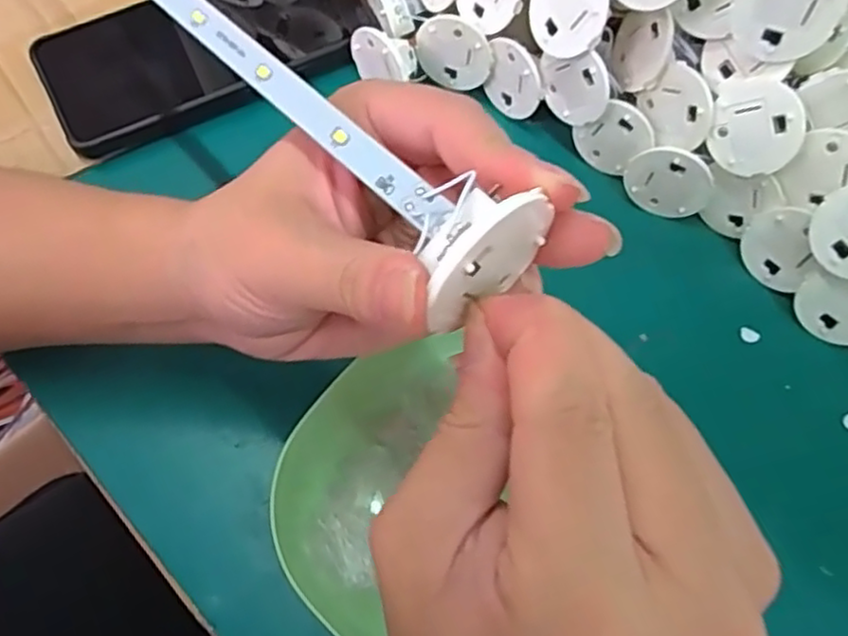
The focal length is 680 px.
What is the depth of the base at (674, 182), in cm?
31.1
